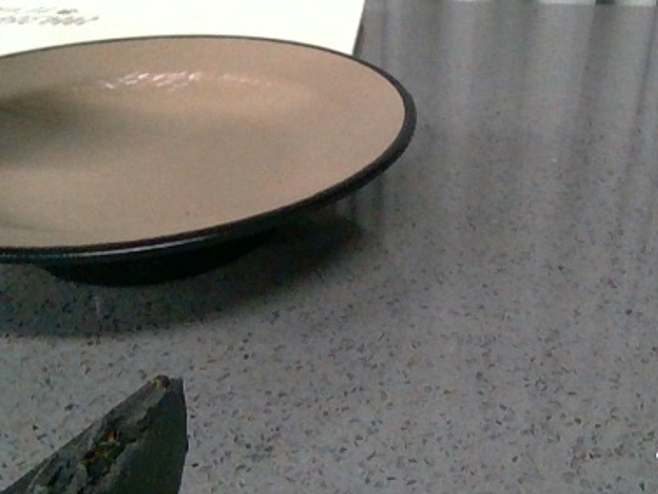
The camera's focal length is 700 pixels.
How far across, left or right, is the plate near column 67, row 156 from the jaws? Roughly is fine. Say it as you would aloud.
Left by one hundred fifty-two millimetres
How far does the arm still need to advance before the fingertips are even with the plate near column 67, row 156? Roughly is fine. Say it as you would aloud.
Two hundred one millimetres
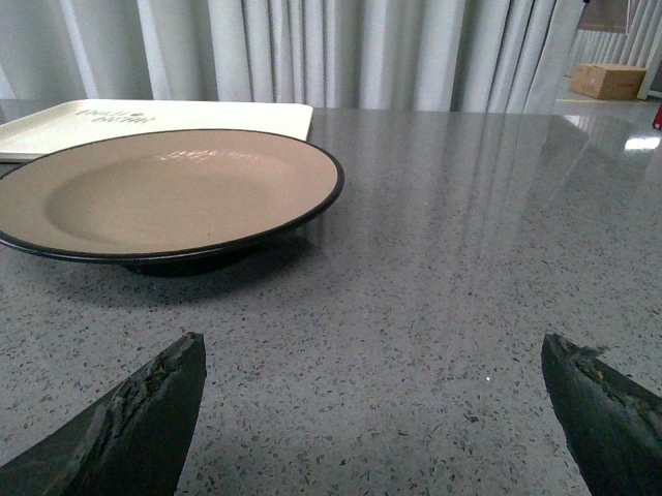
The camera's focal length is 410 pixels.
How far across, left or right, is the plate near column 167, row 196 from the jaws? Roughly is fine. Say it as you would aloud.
Left by one hundred thirty-one millimetres
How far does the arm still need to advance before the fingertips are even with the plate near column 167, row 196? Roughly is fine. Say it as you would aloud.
Two hundred ten millimetres
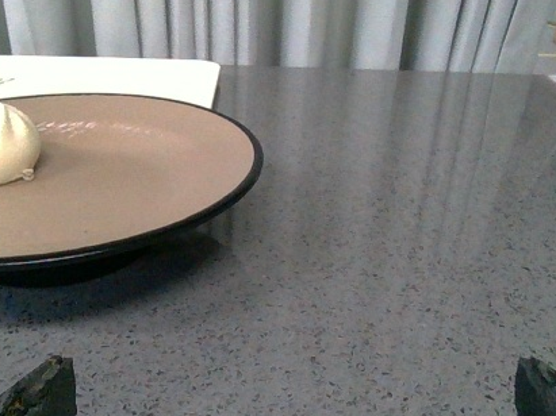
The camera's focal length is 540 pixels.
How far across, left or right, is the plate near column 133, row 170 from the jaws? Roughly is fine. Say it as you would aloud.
Left by seventy-two millimetres
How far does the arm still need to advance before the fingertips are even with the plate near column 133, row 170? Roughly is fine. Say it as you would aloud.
Two hundred twenty-five millimetres
